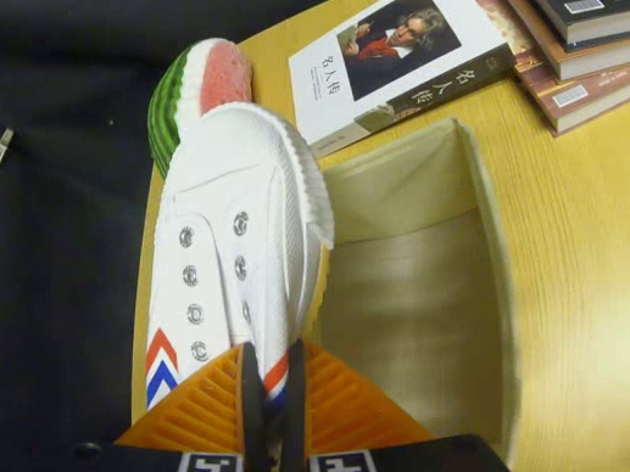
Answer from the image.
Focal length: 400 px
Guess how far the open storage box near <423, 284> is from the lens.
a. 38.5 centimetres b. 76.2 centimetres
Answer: a. 38.5 centimetres
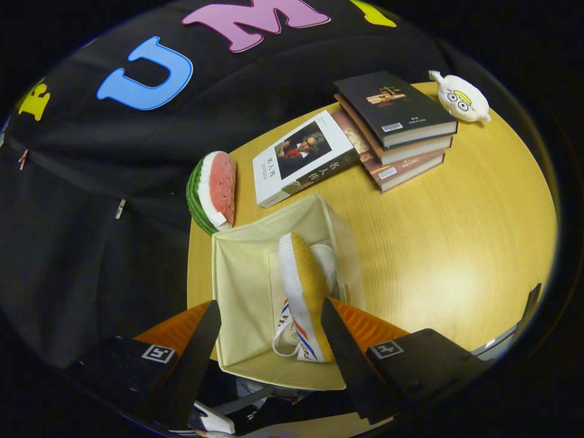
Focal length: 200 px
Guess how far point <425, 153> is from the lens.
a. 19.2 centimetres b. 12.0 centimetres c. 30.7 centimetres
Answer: c. 30.7 centimetres
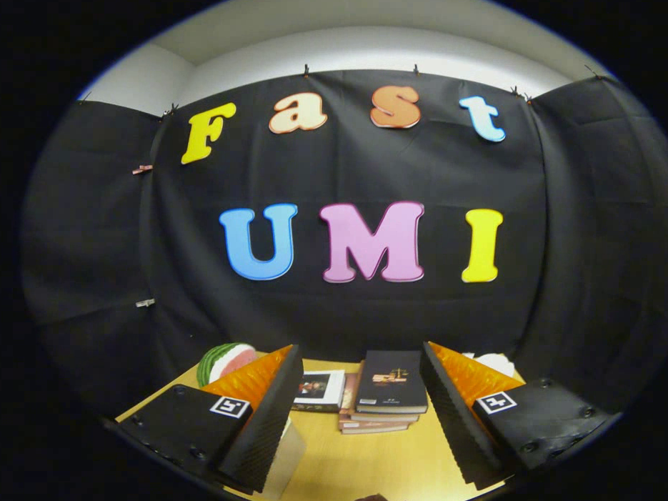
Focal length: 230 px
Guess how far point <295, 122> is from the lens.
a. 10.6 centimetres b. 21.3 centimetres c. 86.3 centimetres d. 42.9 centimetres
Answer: c. 86.3 centimetres
